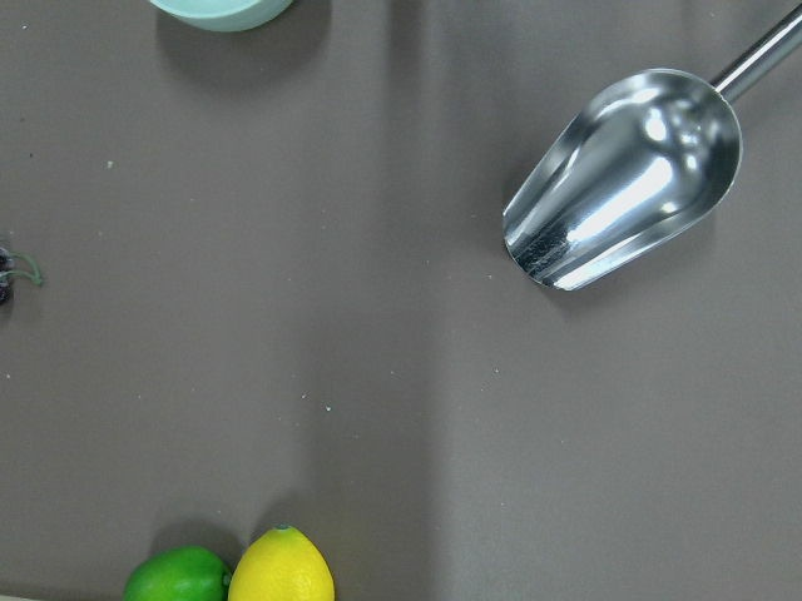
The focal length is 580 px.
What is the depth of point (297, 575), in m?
0.35
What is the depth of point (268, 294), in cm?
41.0
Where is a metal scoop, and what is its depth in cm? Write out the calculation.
Position in the image: (647, 159)
Endpoints: (627, 78), (703, 216)
Size in pixels = sqrt((703 - 627)^2 + (216 - 78)^2) = 158 px
Physical size: about 9.5 cm
Distance = focal length * physical size / size in pixels = 580 * 9.5 / 158 = 34.9 cm
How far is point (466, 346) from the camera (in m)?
0.39
